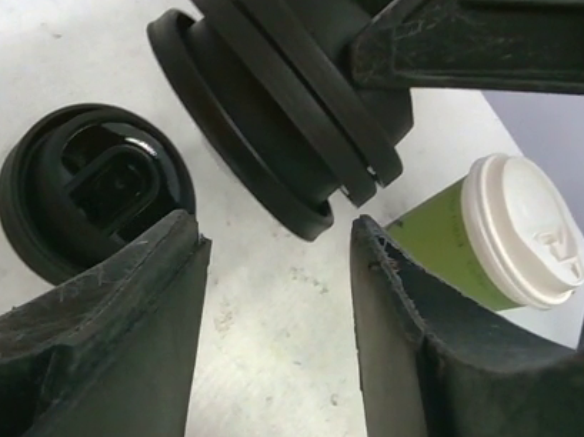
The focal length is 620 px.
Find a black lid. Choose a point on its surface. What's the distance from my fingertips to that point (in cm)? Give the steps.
Where the fingertips would meet: at (272, 225), depth ≈ 14.9 cm
Black lid: at (93, 179), depth ≈ 26.5 cm
Forward = object depth - fingertip depth = 26.5 - 14.9 = 11.6 cm
Right of the fingertips ≈ -8.1 cm
Down from the fingertips ≈ -0.6 cm
Straight-line distance = sqrt(forward^2 + right^2 + down^2) = sqrt(11.6^2 + (-8.1)^2 + (-0.6)^2) = 14.2 cm
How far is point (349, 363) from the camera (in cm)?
36.2
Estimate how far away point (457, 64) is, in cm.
16.7
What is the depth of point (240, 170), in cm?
17.2
